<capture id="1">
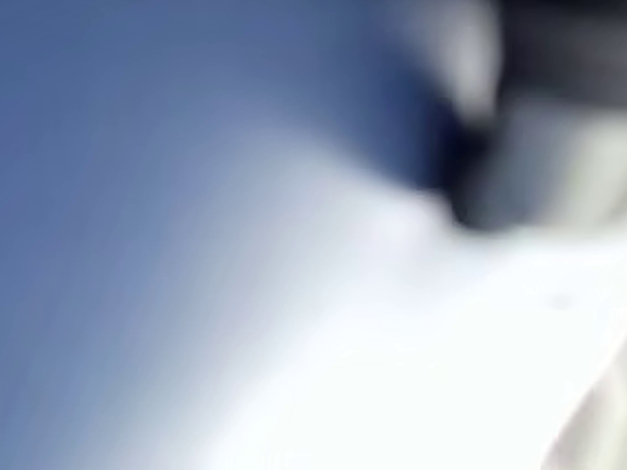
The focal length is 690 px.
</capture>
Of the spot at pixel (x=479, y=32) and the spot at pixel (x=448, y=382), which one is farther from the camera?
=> the spot at pixel (x=448, y=382)
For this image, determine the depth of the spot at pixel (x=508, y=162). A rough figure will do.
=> 16 cm
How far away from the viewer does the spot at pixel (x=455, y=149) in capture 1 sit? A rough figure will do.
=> 17 cm
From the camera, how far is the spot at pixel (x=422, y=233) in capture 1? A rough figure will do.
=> 18 cm
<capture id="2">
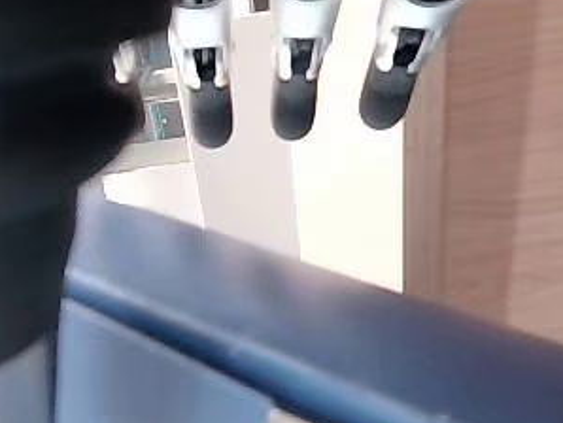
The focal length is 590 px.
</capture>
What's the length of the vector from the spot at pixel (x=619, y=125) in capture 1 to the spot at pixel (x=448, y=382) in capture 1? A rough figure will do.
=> 9 cm
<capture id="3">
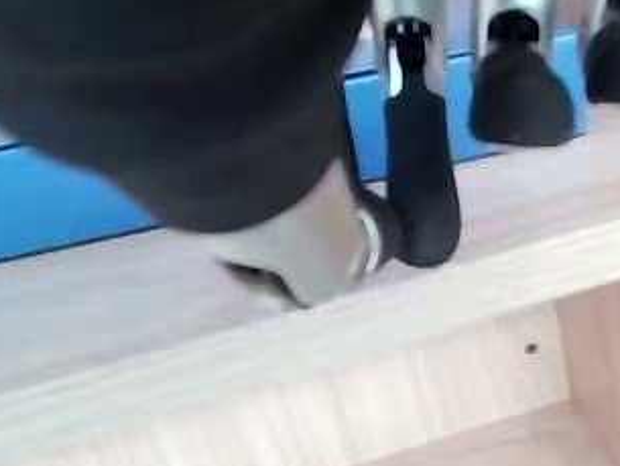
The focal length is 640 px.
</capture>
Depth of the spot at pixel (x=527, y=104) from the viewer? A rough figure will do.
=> 13 cm
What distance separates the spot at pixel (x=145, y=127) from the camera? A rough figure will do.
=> 6 cm
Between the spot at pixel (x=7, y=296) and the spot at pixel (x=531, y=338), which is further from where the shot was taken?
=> the spot at pixel (x=531, y=338)
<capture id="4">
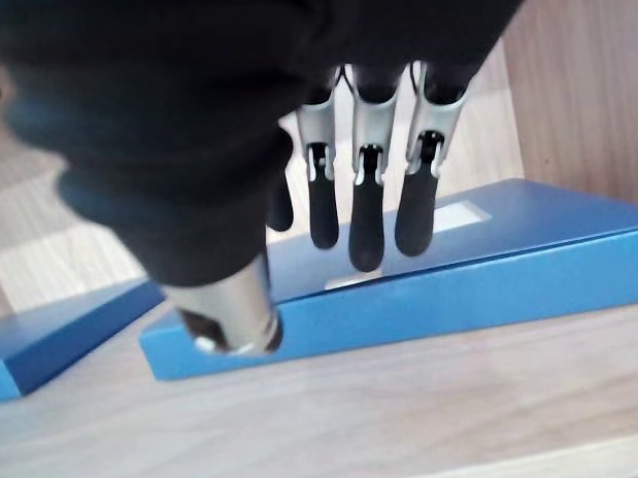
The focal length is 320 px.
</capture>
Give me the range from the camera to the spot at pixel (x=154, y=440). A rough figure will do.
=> 16 cm
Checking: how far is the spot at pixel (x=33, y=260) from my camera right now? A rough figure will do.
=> 47 cm
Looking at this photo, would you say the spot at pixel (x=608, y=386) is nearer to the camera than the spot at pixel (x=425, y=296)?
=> yes
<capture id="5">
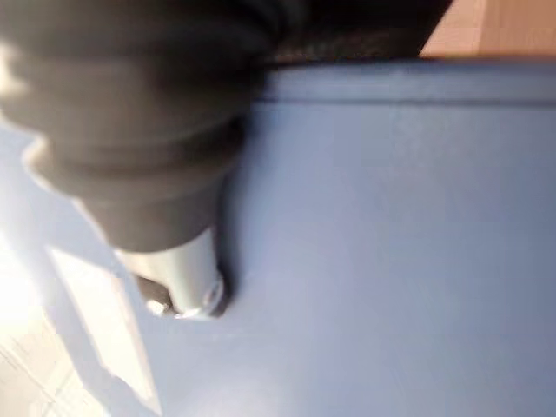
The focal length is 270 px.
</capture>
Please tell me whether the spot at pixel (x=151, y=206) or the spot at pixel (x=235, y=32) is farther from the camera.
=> the spot at pixel (x=151, y=206)
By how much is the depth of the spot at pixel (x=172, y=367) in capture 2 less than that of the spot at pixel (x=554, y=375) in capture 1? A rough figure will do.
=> 9 cm
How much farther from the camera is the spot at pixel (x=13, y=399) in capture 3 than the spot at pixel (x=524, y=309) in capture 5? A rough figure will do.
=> 9 cm
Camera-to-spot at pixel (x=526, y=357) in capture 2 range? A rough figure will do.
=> 14 cm
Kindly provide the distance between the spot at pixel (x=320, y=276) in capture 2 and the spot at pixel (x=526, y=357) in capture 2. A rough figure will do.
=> 5 cm
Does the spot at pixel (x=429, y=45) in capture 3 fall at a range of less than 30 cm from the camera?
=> yes
